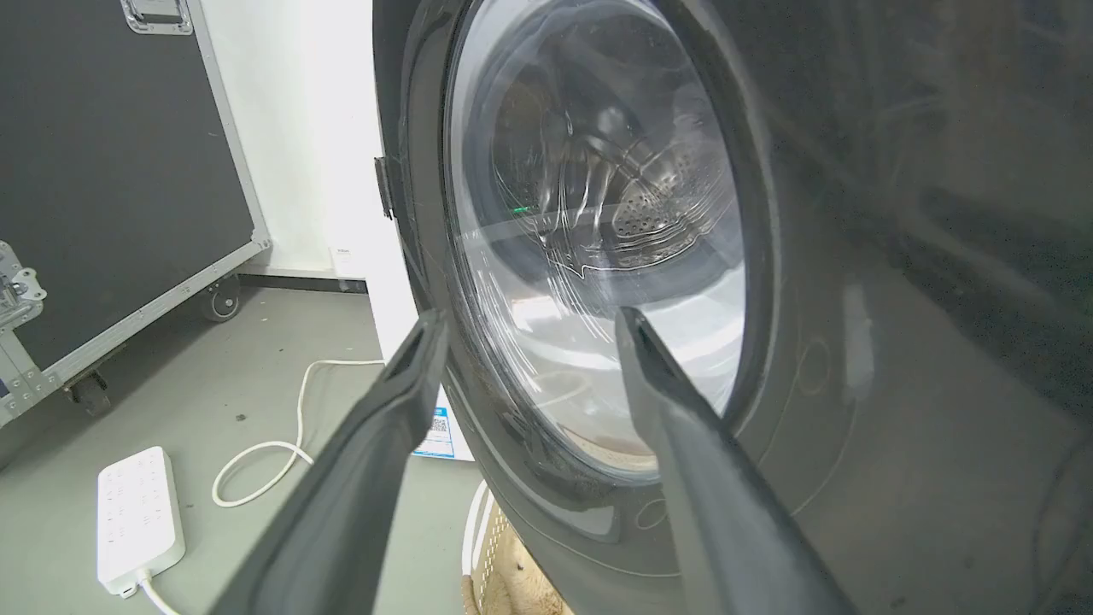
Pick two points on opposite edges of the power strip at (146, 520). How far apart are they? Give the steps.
Actual size ~ 12.0 cm
Edges: (97, 529), (179, 515)
Size in the image = sqrt((179 - 97)**2 + (529 - 515)**2) = 83 px
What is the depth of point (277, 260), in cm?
116.6
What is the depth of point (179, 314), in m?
1.100
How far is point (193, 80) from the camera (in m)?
0.851
